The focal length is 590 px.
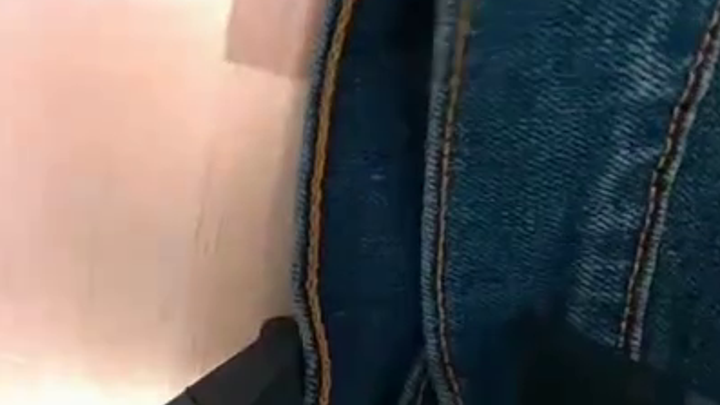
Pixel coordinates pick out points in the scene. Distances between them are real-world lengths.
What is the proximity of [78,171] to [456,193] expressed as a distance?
0.173 ft

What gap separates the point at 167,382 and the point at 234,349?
11mm

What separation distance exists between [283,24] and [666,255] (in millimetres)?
71

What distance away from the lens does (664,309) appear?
0.099 m

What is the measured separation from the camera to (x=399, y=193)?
9.0 cm

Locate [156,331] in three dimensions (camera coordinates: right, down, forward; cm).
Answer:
(-2.9, 1.8, 8.3)

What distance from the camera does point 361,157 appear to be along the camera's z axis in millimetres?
88

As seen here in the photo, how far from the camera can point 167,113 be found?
77mm

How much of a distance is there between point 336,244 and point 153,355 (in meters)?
0.031

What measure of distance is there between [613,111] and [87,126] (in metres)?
0.075

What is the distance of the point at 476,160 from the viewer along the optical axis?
9.0 centimetres

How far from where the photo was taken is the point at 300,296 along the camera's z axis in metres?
0.088

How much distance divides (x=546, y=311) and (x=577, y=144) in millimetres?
27

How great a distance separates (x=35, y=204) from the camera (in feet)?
0.245

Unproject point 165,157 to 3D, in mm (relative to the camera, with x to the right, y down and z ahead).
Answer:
(-25, -6, 78)

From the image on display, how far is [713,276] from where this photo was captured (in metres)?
0.099

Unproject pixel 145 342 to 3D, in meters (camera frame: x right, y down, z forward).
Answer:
(-0.031, 0.020, 0.083)

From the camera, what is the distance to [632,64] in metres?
0.090
